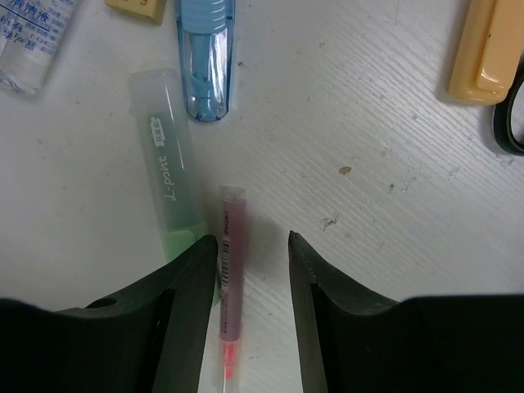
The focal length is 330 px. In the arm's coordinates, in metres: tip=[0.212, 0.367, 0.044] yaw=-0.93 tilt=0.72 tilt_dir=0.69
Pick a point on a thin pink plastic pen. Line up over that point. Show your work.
Thin pink plastic pen: pixel (232, 246)
Going straight down, the gripper lands at: (254, 231)
Gap right in the picture: about -0.010 m
Gap up in the picture: about -0.005 m
Picture right, in the arm's axes = (cos(yaw), sin(yaw)) = (cos(-0.93), sin(-0.93)) = (0.598, -0.802)
Picture up, in the arm's axes = (-sin(yaw), cos(yaw)) = (0.802, 0.598)
Move = gap right * picture right + gap up * picture up = -0.010 * (0.598, -0.802) + (-0.005) * (0.802, 0.598) = (-0.010, 0.005) m
New position = tip + move = (0.212, 0.367) + (-0.010, 0.005) = (0.202, 0.372) m
Length of the move = sqrt((-0.010)^2 + 0.005^2) = 0.011 m
Lined up to begin with (within 0.02 m)? 0.011 < 0.02, so yes
